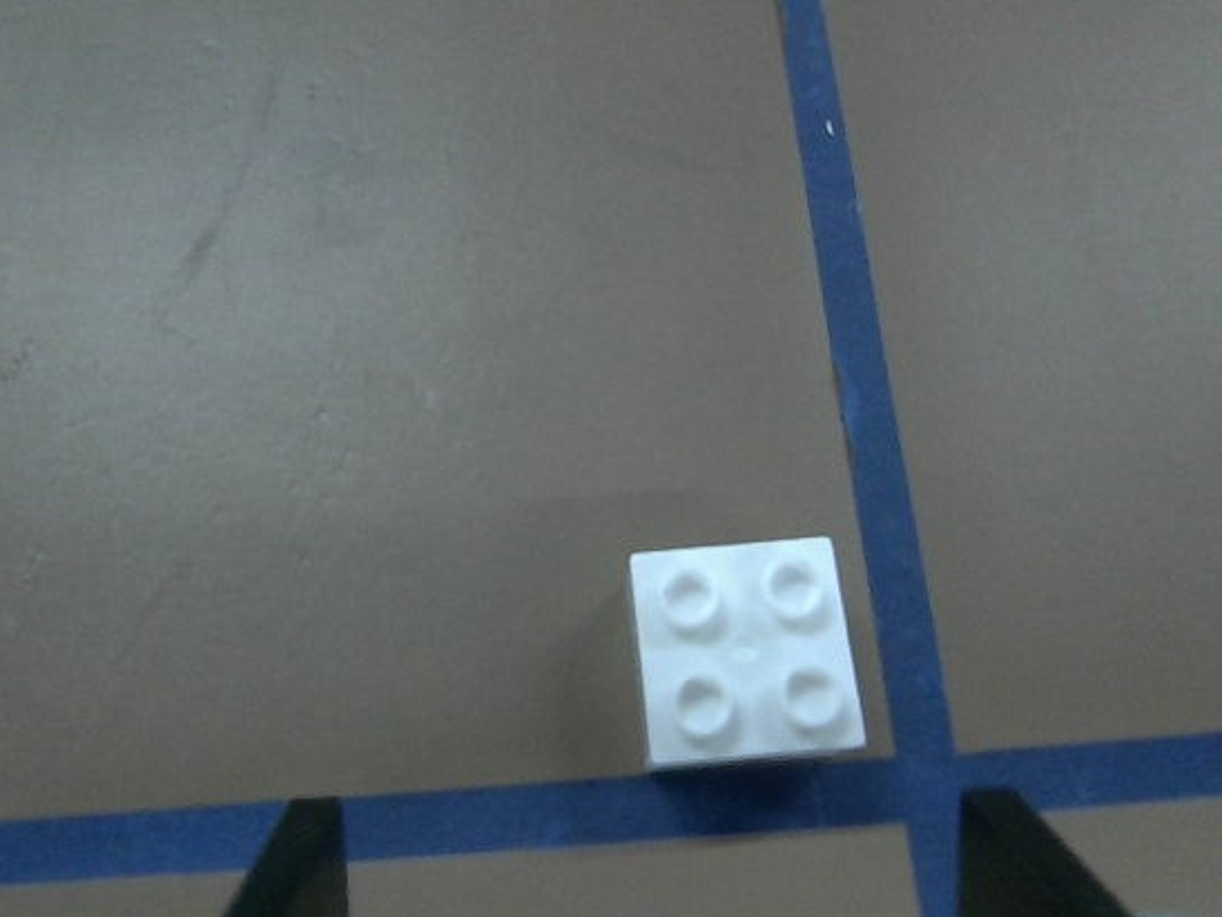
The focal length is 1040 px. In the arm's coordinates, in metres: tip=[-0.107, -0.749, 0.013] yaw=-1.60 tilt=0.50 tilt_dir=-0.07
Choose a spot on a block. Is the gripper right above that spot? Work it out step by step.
Block: at (739, 625)
Spot straight below the gripper: (641, 824)
Offset right in the picture ~ 0.014 m
Offset up in the picture ~ 0.026 m
Picture right, in the arm's axes = (cos(yaw), sin(yaw)) = (cos(-1.60), sin(-1.60)) = (-0.029, -1.000)
Picture up, in the arm's axes = (-sin(yaw), cos(yaw)) = (1.000, -0.029)
Move = offset right * picture right + offset up * picture up = 0.014 * (-0.029, -1.000) + 0.026 * (1.000, -0.029) = (0.026, -0.015) m
New position = tip + move = (-0.107, -0.749) + (0.026, -0.015) = (-0.081, -0.764) m
Length of the move = sqrt(0.026**2 + (-0.015)**2) = 0.030 m
Lined up (within 0.02 m)? 0.030 >= 0.02, so no
